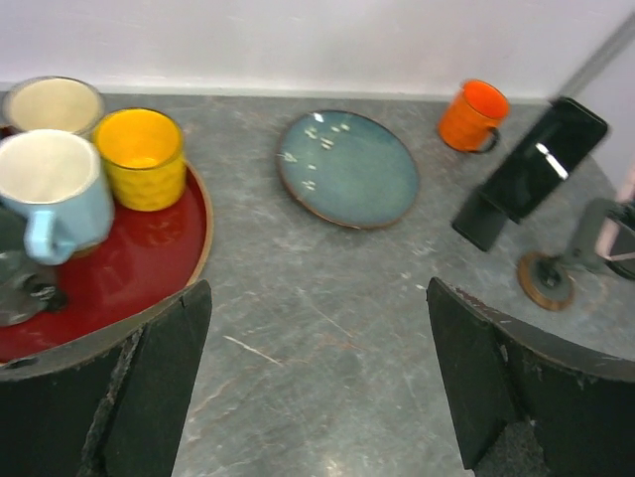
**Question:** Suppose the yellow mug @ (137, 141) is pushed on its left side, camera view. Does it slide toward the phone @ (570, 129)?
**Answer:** Yes

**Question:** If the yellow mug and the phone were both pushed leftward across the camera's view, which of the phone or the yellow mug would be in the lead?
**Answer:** The yellow mug

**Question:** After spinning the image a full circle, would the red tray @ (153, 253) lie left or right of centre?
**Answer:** Left

